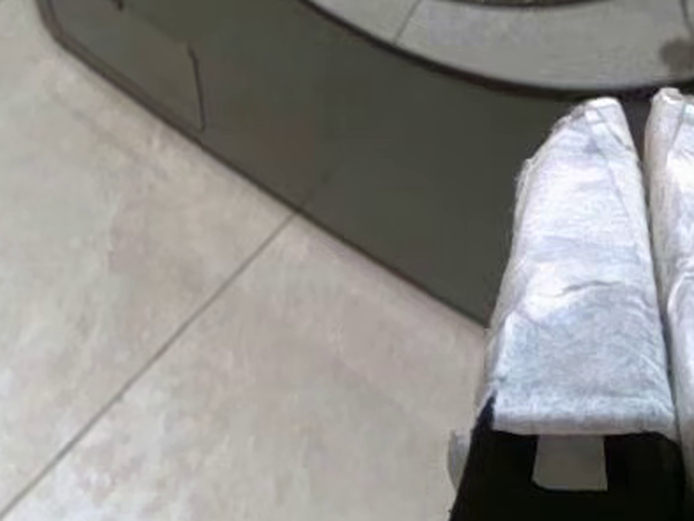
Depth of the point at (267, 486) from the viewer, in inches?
34.5 in from the camera.
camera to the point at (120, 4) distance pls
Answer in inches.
35.1 in.
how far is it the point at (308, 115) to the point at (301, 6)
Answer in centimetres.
I get 11.9 cm.
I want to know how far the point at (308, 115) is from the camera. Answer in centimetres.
Looks like 83.0 cm.
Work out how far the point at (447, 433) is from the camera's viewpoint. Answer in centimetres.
The camera is 90.2 cm from the point at (447, 433).
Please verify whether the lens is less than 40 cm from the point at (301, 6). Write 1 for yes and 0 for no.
0
